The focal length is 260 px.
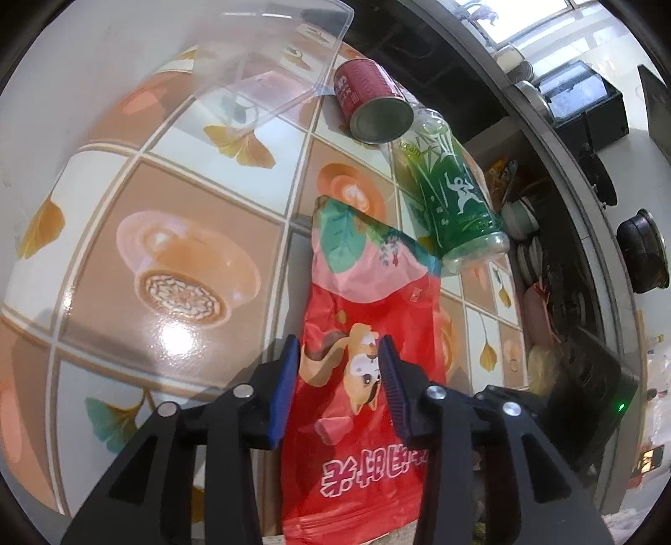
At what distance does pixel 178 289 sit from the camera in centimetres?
9.8

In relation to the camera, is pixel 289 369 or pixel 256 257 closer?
pixel 289 369

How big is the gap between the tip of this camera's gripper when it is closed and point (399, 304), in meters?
0.054

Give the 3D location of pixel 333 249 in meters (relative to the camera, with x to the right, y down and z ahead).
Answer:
(-0.001, -0.018, 0.137)

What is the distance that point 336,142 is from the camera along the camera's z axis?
20.9 cm

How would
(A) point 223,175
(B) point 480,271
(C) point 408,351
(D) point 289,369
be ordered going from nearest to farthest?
(D) point 289,369 < (A) point 223,175 < (C) point 408,351 < (B) point 480,271

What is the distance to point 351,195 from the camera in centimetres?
19.4

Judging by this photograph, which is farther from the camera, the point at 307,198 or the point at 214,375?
the point at 307,198

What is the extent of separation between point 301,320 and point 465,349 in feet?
0.577

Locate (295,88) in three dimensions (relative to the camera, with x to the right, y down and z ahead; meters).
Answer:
(-0.040, -0.193, 0.201)

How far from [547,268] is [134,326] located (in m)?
1.034

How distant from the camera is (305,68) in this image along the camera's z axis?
0.757 ft

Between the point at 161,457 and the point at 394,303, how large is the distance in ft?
0.467

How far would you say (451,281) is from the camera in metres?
0.246

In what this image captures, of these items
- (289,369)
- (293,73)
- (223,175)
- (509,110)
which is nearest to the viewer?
(289,369)

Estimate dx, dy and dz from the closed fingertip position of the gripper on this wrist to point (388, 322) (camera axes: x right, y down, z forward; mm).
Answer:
(31, -12, 21)

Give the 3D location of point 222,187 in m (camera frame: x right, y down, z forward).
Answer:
(-0.061, -0.052, 0.124)

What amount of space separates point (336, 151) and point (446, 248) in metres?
0.128

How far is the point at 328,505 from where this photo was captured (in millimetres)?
96

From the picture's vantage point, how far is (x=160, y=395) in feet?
0.261

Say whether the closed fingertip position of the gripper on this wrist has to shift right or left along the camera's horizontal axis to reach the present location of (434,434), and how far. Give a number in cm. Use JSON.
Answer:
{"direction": "right", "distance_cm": 2.9}

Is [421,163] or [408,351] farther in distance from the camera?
[421,163]

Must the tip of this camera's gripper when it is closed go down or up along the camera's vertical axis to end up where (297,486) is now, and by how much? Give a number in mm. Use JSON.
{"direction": "down", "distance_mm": 61}

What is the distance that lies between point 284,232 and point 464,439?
13.1cm

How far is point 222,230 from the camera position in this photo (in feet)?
0.391

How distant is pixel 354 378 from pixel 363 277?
0.182 feet

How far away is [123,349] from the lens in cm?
7.5
